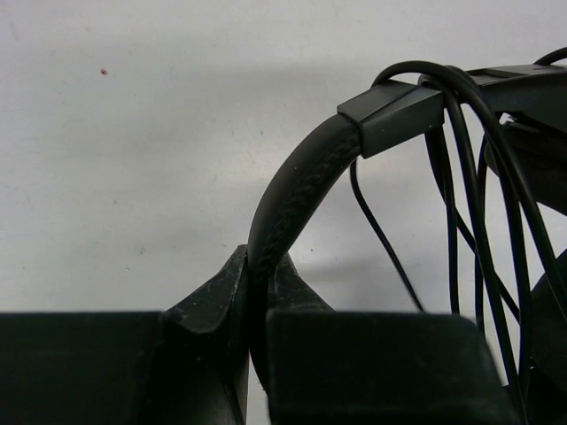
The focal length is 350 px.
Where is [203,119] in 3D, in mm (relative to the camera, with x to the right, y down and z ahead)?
(-59, -78, 280)

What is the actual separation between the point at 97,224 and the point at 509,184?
27.4cm

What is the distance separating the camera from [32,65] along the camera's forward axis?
0.26 metres

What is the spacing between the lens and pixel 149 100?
0.899 ft

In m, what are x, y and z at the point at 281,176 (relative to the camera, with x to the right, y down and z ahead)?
(0.001, -0.012, 0.105)

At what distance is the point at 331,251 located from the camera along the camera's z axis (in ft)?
0.98

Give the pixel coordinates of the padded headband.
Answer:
(301, 177)

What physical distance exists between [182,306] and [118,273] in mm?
224

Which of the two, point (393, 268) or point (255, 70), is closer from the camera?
point (255, 70)

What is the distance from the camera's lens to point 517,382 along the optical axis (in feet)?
0.50

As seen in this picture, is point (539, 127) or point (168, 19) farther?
point (168, 19)

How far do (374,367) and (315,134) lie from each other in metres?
0.08

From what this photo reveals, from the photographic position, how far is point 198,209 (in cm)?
28.4

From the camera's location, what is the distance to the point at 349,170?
0.29 m

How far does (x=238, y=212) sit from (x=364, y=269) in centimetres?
11.9

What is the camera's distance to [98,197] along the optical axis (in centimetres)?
27.4

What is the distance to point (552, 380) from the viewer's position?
14.8 cm
